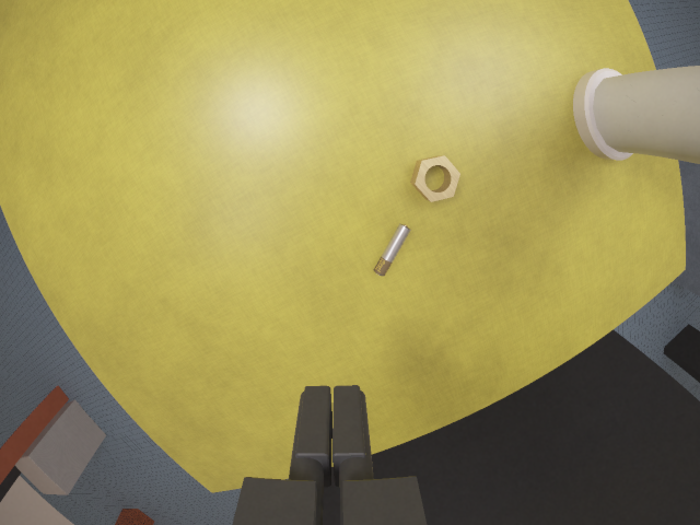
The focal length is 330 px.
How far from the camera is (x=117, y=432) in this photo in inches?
52.32

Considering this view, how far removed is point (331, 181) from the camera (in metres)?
0.25

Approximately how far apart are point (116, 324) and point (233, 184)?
7.99 inches

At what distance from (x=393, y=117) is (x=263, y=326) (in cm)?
20.9

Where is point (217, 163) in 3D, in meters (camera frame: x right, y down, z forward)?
(-0.106, -0.079, 0.240)

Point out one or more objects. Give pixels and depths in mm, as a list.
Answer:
- battery [392, 249]: 257 mm
- nut [446, 184]: 242 mm

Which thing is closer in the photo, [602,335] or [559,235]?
[559,235]

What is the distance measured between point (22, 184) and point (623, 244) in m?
0.67

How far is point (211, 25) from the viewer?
20.3 centimetres

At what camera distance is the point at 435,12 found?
0.21m

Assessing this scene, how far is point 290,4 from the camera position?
201 millimetres

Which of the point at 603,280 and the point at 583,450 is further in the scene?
the point at 583,450

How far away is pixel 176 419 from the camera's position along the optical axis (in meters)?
0.32

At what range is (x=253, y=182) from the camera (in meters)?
0.25

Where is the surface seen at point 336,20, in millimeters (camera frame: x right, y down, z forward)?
(-11, -189, 208)

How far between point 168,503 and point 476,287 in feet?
8.01

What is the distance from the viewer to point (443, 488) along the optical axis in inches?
18.73

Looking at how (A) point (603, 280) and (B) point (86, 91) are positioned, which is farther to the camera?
(A) point (603, 280)
